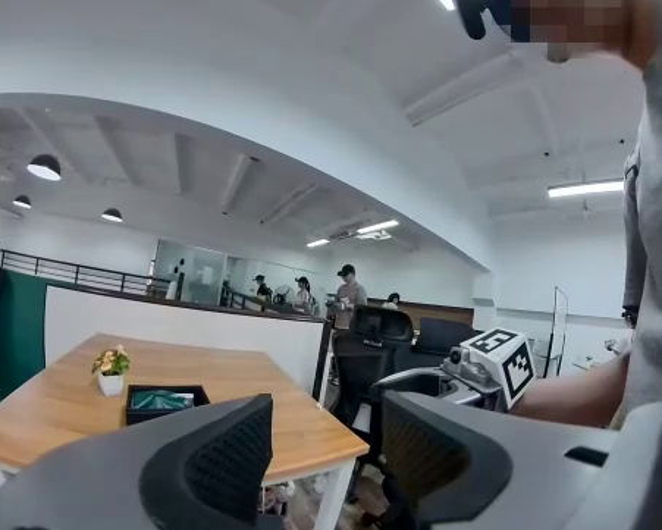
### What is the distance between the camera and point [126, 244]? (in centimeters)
470.5 centimeters

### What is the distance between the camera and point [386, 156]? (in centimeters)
218.0 centimeters

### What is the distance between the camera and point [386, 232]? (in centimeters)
465.5 centimeters

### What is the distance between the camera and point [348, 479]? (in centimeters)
49.7 centimeters

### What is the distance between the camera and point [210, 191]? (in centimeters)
542.0 centimeters

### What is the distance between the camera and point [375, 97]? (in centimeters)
214.5 centimeters

